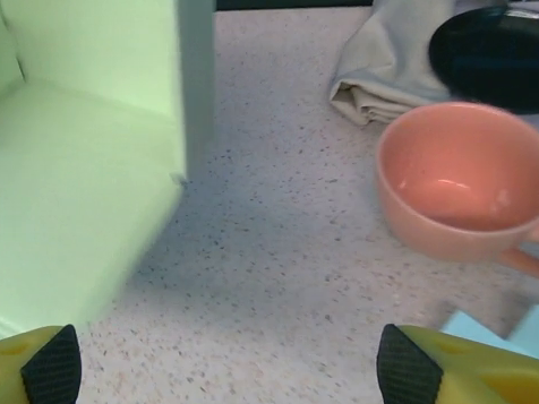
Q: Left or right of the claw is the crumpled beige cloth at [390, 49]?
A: right
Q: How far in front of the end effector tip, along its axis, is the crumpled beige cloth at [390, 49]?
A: approx. 0.379 m
